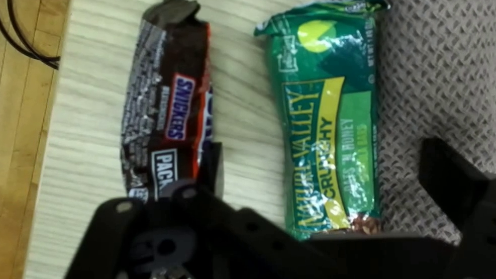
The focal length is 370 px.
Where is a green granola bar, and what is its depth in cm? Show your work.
Position in the image: (325, 127)
Edges: (318, 1), (355, 218)
Size in pixels = sqrt((355 - 318)**2 + (218 - 1)**2) = 220 px
True size ~ 9.4 cm
Distance from the camera = focal length * true size / size in pixels = 370 * 9.4 / 220 = 15.8 cm
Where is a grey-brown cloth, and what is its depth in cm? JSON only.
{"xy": [451, 88], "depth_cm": 15.2}
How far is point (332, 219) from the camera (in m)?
0.161
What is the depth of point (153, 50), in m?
0.132
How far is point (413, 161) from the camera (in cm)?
16.1
